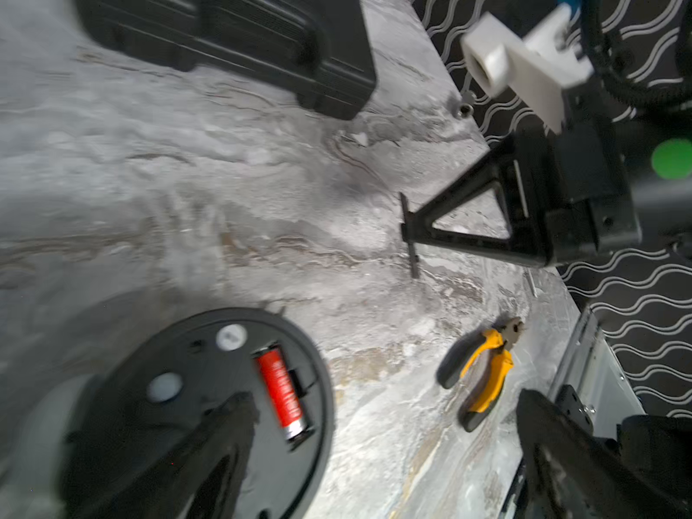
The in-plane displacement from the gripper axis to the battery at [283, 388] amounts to 6.1 centimeters left and 5.8 centimeters down.
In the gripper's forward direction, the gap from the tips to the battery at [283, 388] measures 5.4 centimeters.
